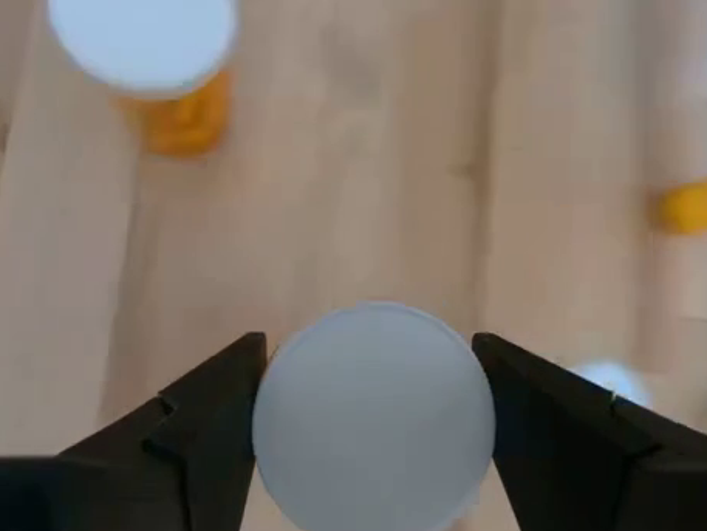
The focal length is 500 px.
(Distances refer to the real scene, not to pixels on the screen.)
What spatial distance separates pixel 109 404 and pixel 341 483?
0.387 ft

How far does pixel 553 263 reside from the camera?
0.21 meters

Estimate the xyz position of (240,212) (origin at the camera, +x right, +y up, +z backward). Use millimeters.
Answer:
(-42, 19, -183)

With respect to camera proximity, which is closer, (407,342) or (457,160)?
(407,342)

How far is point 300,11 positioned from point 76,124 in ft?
0.31

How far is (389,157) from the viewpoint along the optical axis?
198 millimetres

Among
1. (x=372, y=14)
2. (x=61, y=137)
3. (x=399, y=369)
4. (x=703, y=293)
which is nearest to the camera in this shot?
(x=399, y=369)

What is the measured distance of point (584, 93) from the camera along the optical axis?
220mm

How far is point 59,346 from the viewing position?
0.17m

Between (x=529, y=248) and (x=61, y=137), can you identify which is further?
(x=529, y=248)

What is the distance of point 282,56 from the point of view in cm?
19.2

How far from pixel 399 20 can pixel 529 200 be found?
0.09m

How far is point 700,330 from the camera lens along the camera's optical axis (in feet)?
0.73

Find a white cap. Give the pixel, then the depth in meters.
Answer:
[375, 418], 0.086 meters

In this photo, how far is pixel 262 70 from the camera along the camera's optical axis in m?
0.19

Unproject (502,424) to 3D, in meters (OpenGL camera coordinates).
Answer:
(0.027, -0.029, -0.091)

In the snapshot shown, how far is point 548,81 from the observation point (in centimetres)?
21.6
